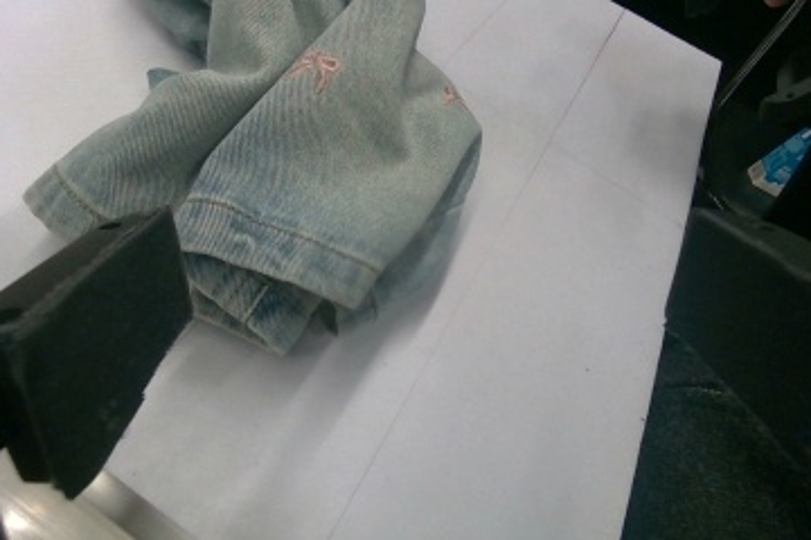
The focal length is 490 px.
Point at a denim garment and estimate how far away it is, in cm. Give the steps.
Location: (302, 145)
Edges: (193, 72), (412, 290)
Size in pixels = √((412 − 193)² + (290 − 72)²) = 309 px
Actual size ≈ 11.7 cm
Depth = focal length × actual size / size in pixels = 490 × 11.7 / 309 = 18.6 cm
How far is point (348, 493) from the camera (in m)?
0.188
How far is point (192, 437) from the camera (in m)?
0.183
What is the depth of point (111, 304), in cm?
6.8
